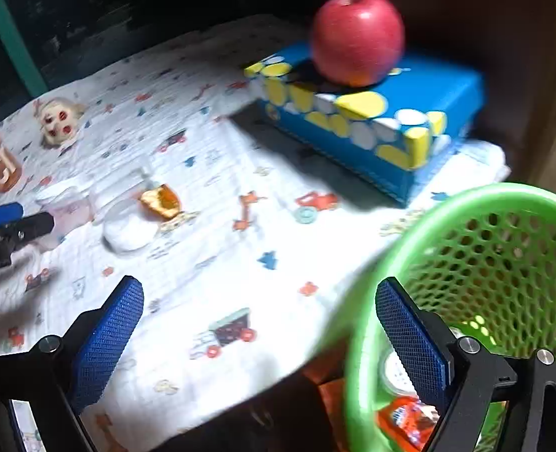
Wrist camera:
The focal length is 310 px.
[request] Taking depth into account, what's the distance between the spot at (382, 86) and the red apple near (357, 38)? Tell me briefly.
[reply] Somewhere around 0.054 meters.
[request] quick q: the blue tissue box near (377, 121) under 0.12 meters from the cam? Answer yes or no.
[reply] no
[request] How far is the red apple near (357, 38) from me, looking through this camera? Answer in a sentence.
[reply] That's 0.202 meters.
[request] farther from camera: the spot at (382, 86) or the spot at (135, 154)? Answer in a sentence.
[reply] That's the spot at (135, 154).
